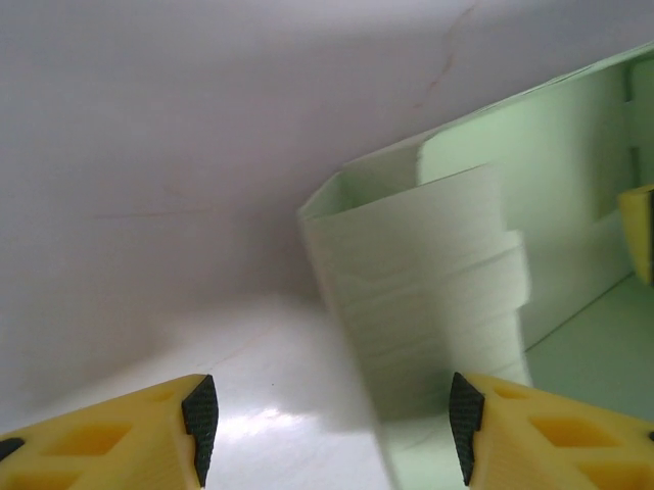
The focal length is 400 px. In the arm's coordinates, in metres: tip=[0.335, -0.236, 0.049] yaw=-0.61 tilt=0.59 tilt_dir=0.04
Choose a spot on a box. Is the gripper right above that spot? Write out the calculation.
Box: pixel (429, 277)
Spot straight below the gripper: (287, 352)
Error right in the picture ≈ 0.016 m
Error up in the picture ≈ 0.027 m
Picture right, in the arm's axes = (cos(yaw), sin(yaw)) = (cos(-0.61), sin(-0.61)) = (0.820, -0.573)
Picture up, in the arm's axes = (-sin(yaw), cos(yaw)) = (0.573, 0.820)
Move = error right × picture right + error up × picture up = 0.016 × (0.820, -0.573) + 0.027 × (0.573, 0.820) = (0.029, 0.013) m
Goal = tip + move = (0.335, -0.236) + (0.029, 0.013) = (0.364, -0.223) m
Length of the move = √(0.029² + 0.013²) = 0.032 m
Lined up (within 0.02 m)? 0.032 ≥ 0.02, so no
